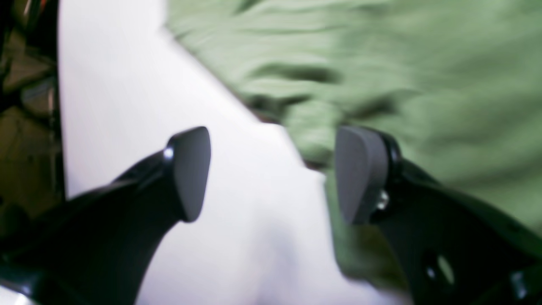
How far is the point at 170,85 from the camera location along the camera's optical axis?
251 mm

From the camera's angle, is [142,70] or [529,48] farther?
[142,70]

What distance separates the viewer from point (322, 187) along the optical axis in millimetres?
193

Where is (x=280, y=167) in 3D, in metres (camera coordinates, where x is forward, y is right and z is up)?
(0.207, 0.004, -0.011)

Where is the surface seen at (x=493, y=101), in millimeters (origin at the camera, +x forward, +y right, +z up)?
(149, 143, 35)

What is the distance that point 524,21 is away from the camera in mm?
140

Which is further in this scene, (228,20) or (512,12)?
(228,20)

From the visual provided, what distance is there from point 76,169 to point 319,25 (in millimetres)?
366

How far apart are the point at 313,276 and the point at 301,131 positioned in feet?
0.408

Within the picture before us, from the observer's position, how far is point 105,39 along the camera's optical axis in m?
0.295

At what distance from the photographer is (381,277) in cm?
17.2

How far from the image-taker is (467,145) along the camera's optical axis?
0.155 m

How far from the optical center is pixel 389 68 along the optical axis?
173mm

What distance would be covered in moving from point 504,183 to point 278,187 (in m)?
0.159

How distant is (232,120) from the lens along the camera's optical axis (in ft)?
0.732

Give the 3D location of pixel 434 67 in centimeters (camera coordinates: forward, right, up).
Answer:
(16.4, 11.4, 6.3)

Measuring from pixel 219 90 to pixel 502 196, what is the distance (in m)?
0.237

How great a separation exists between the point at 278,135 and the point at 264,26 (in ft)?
0.324

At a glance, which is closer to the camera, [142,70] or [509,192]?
[509,192]

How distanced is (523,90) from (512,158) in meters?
0.043

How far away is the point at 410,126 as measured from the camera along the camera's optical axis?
16.8 centimetres
